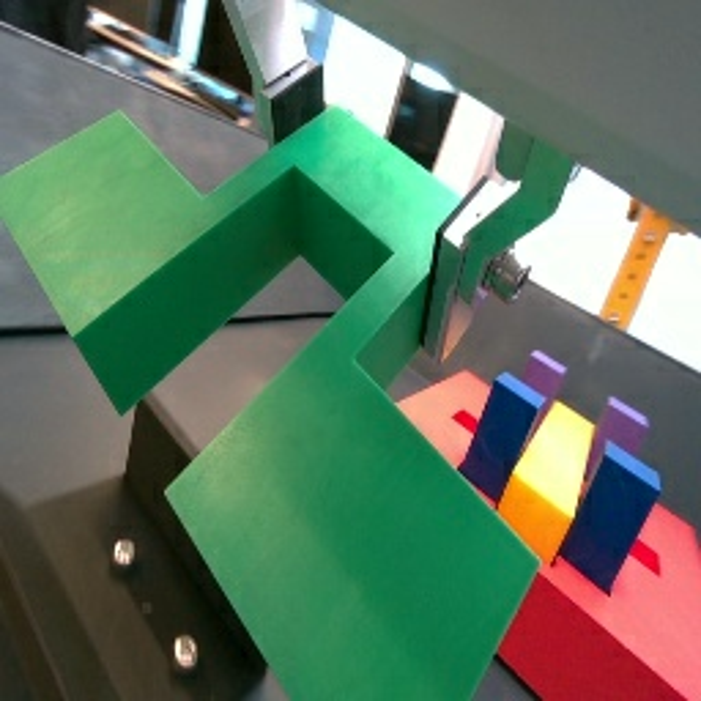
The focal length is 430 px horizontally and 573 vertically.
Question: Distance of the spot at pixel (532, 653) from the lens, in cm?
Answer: 24.4cm.

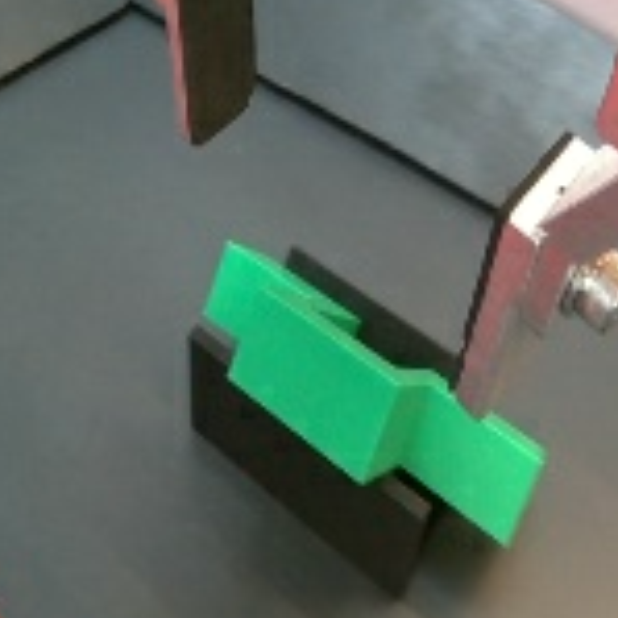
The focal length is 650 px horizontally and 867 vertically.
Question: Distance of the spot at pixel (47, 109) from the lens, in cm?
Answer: 47.2cm.

